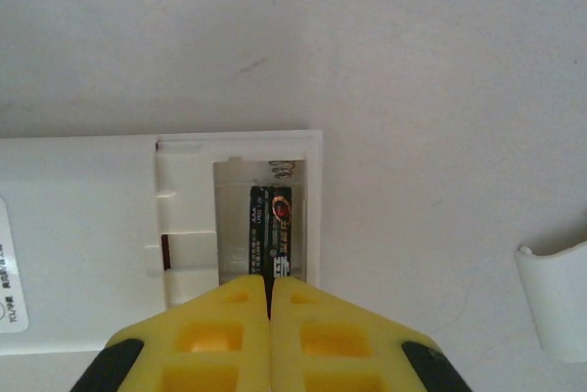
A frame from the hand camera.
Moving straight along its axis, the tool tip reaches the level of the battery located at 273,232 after 0.4 inches.
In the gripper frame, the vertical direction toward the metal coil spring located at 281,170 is up.
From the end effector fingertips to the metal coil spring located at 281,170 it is 1.2 inches.
